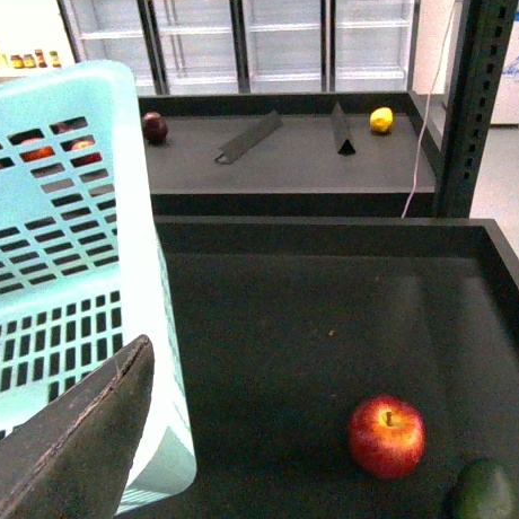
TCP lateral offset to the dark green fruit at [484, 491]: 16.7 cm to the right
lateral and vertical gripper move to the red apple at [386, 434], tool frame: 7.9 cm to the right and 32.7 cm down
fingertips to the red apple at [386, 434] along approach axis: 23.3 cm
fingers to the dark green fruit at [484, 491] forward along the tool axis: 18.0 cm
